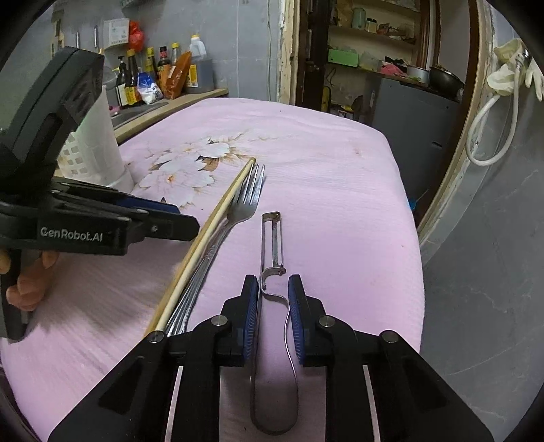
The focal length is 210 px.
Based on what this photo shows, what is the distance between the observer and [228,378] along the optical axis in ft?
0.283

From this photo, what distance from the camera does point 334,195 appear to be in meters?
0.189

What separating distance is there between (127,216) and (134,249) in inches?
2.67

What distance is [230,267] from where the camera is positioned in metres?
0.139

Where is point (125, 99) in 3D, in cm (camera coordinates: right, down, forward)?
(-61.1, -54.0, 59.9)

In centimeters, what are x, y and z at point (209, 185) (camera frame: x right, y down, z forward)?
(-6.3, -4.4, 20.9)

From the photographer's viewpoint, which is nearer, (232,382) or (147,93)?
(232,382)

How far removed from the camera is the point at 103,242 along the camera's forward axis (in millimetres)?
70

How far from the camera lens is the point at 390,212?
6.73 inches

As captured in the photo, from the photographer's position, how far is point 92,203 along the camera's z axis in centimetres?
8.0

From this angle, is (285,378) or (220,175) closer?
(285,378)

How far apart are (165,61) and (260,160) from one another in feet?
2.769

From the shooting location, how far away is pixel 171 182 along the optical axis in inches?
8.17

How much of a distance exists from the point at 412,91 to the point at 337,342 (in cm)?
112.6

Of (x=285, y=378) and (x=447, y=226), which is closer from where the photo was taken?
(x=285, y=378)

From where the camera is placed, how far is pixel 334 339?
0.213 feet

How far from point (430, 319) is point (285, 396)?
912 millimetres
